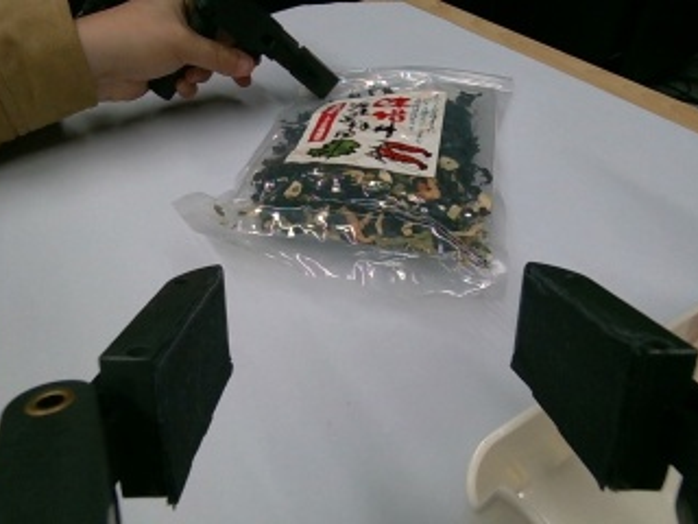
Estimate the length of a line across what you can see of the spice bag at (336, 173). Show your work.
Real span ≈ 17.0 cm
Edge pixels: (245, 167), (491, 185)
Span in the image = sqrt((491 - 245)^2 + (185 - 167)^2) = 247 px
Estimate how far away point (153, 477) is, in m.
0.07
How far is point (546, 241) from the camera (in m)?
0.29
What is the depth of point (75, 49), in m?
0.34
